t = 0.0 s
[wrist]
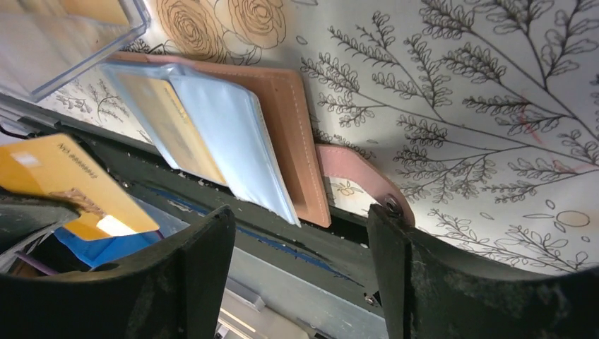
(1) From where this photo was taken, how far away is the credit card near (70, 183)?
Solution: It's about 161mm away.
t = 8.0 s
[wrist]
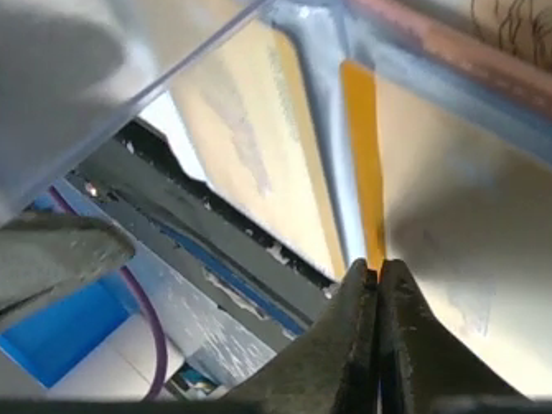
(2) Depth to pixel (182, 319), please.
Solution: 539mm, roughly.
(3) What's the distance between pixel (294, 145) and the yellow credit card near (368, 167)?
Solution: About 20mm apart.
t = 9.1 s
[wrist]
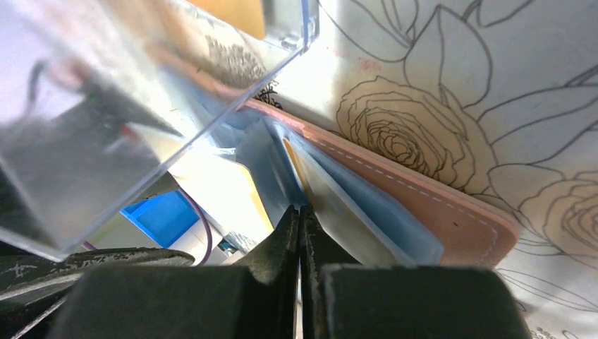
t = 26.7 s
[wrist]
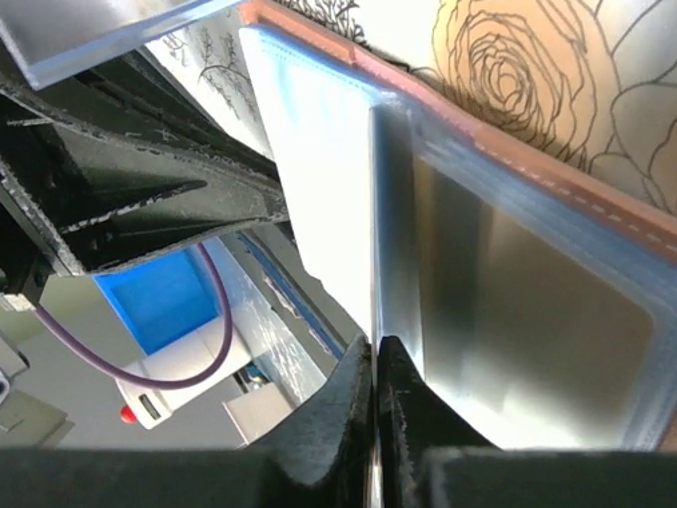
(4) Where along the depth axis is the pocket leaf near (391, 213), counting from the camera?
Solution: Roughly 141mm.
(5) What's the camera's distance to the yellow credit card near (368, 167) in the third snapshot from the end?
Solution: It's about 134mm away.
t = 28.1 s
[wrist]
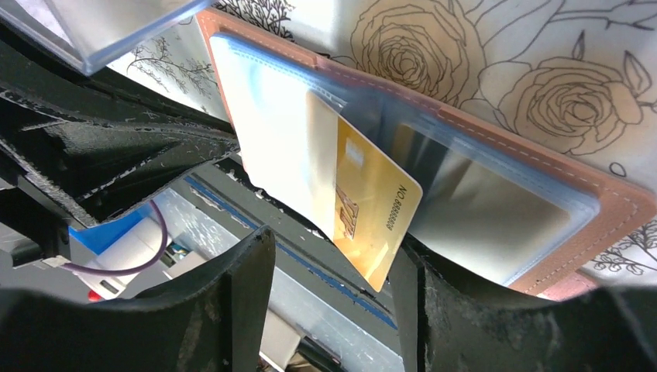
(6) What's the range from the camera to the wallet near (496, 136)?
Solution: About 92mm.
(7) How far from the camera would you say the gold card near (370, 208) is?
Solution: The gold card near (370, 208) sits about 124mm away.
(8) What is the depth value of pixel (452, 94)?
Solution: About 95mm from the camera.
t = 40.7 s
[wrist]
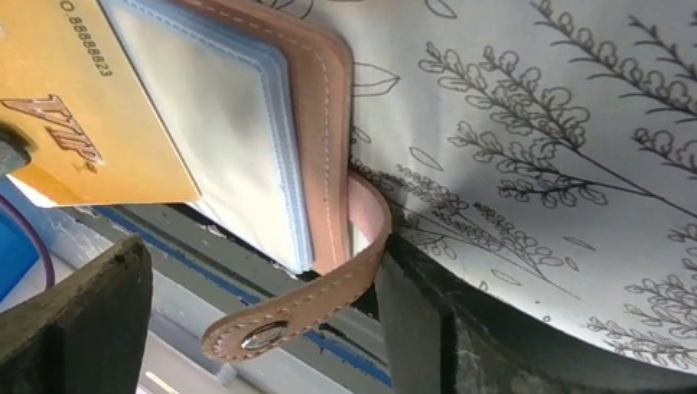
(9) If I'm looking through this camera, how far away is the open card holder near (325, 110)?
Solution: Roughly 111mm from the viewpoint.
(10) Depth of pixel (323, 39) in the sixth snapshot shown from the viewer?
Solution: 99mm or so.
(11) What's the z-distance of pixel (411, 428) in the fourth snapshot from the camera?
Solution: Close to 83mm.
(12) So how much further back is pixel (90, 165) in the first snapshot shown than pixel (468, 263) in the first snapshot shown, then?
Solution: Around 77mm, I think.
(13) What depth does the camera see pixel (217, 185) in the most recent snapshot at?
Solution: Maybe 160mm.
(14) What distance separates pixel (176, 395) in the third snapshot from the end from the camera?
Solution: Looks like 754mm.
